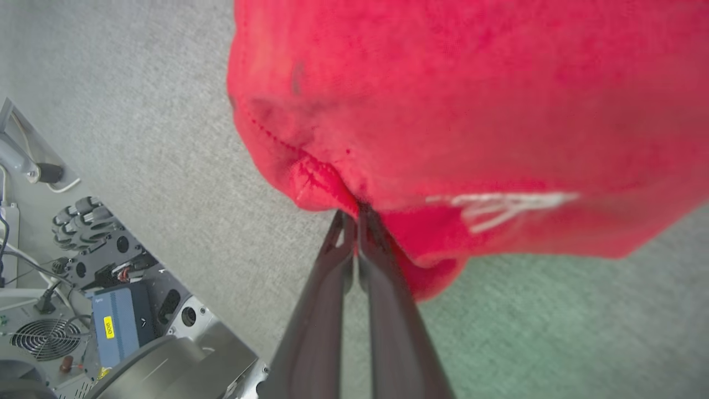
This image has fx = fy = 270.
Along the viewing direction, how far away is the spot at pixel (58,94) (inches)? Use a full sentence.
In camera coordinates, the spot at pixel (58,94) has a depth of 5.9 inches.

What's the depth to the spot at pixel (211,223) (inches)? Use a full sentence.
In this image, the depth of the spot at pixel (211,223) is roughly 4.9 inches.

Give me the depth of the spot at pixel (477,358). Give it in inches. Use a full sentence.
Looking through the camera, the spot at pixel (477,358) is about 3.7 inches away.

What distance is the spot at pixel (103,240) from the camera at (inches)? Use a full sentence.
Seen from the camera, the spot at pixel (103,240) lies at a depth of 15.8 inches.

How far is the spot at pixel (485,279) from me, looking through this camera (inches)? Use a full sentence.
The distance from the camera to the spot at pixel (485,279) is 3.6 inches.

